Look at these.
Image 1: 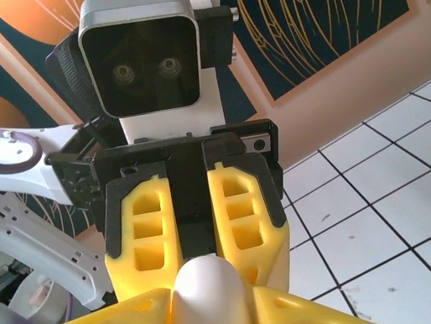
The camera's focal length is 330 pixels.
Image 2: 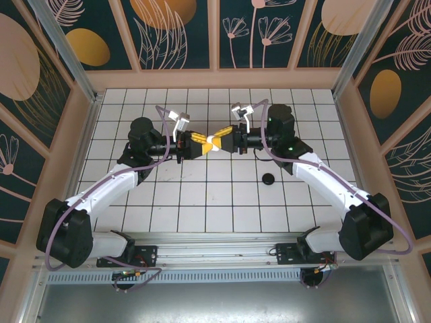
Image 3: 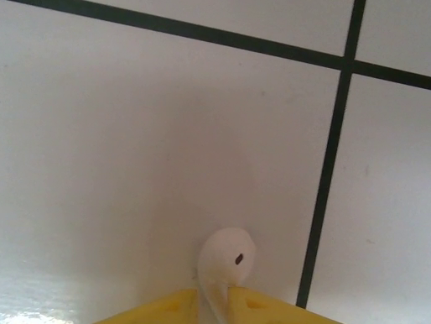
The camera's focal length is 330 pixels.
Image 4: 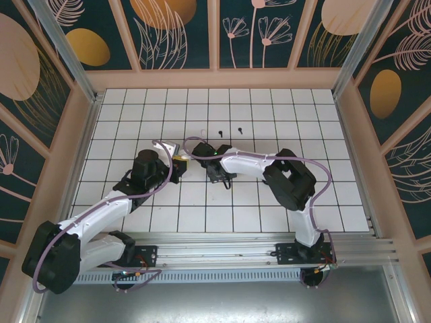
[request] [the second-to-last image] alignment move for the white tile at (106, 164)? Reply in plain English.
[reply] Jog 2.9 cm left and 3.7 cm up.
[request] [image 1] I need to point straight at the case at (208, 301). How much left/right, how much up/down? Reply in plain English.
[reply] 0.1 cm left and 1.1 cm up to line up with the case at (208, 301).
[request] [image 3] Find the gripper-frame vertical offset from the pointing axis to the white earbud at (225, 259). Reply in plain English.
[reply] Moving 0.8 cm up aligns it.
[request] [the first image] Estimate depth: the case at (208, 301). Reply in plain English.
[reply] Estimated at 7.9 cm.
